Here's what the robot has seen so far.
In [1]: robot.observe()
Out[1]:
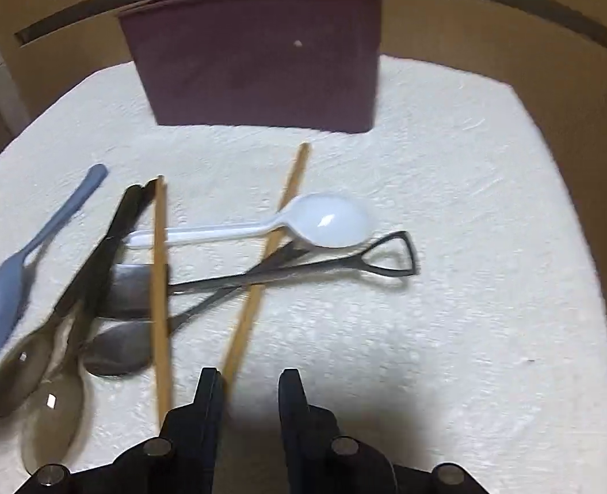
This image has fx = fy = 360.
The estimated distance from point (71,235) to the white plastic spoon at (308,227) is 6 inches.
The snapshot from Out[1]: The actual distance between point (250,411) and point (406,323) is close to 3 inches.
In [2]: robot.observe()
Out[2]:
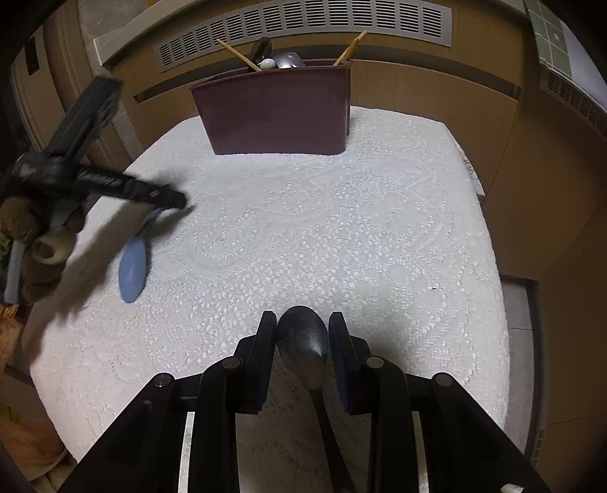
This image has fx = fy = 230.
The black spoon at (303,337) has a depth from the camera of 4 inches.
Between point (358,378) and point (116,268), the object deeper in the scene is point (116,268).
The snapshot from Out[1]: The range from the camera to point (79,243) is 7 inches.
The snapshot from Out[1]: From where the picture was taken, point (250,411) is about 5 inches away.
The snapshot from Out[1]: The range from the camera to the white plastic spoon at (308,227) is 7 inches.
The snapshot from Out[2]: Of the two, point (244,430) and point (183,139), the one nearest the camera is point (244,430).
